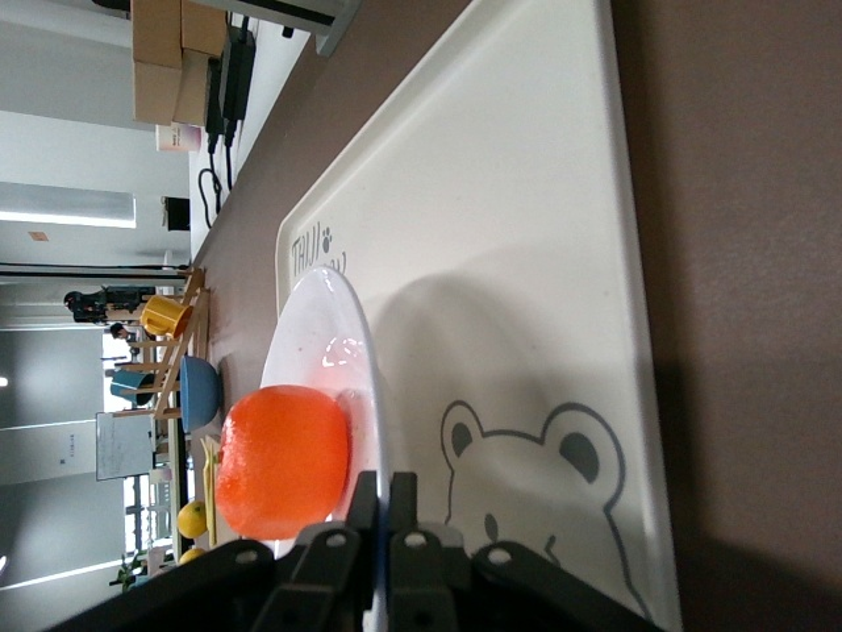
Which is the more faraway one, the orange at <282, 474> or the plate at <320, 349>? The plate is the more distant one.
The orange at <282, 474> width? 5.6 centimeters wide.
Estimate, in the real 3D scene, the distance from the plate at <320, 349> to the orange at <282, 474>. Roughly 6.7 centimeters in a straight line.
